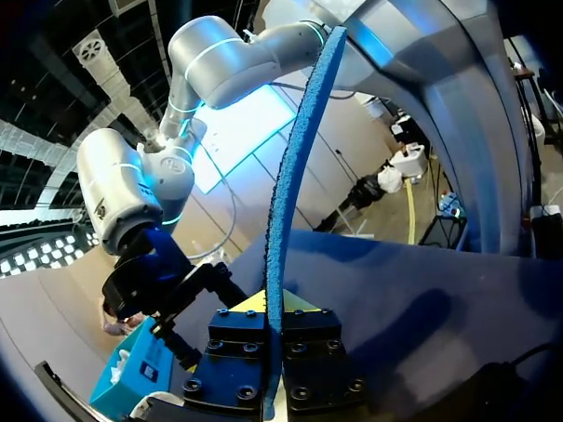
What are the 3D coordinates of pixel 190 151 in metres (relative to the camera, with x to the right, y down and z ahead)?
(-0.264, -0.177, 0.512)

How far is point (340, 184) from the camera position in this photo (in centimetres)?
239.2

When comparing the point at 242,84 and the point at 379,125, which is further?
the point at 379,125

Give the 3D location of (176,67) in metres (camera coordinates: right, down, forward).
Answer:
(-0.192, -0.269, 0.253)

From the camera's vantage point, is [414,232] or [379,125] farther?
[379,125]

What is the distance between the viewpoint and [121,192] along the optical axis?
0.548ft

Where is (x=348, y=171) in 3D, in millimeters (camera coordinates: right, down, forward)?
(857, -507, 2384)

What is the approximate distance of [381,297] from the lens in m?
0.25

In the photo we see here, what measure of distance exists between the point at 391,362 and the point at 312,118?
25.4 centimetres

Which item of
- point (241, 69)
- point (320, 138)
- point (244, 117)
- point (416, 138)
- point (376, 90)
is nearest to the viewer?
point (241, 69)

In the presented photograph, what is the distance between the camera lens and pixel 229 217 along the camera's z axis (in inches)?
83.82

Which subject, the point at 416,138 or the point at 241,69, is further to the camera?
the point at 416,138

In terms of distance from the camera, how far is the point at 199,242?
2.08 metres

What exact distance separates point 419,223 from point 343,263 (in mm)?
1334

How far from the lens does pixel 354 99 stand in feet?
7.42

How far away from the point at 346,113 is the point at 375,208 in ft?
4.25

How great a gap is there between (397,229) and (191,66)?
1709mm

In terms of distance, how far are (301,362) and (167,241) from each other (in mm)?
193

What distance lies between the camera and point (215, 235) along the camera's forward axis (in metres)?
2.12

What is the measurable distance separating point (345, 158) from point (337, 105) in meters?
0.72

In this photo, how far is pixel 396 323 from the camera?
0.637 ft

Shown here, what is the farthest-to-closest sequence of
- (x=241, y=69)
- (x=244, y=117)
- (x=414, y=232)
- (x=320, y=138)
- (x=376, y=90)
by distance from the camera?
(x=320, y=138)
(x=244, y=117)
(x=414, y=232)
(x=376, y=90)
(x=241, y=69)

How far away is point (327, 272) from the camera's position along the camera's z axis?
1.306ft
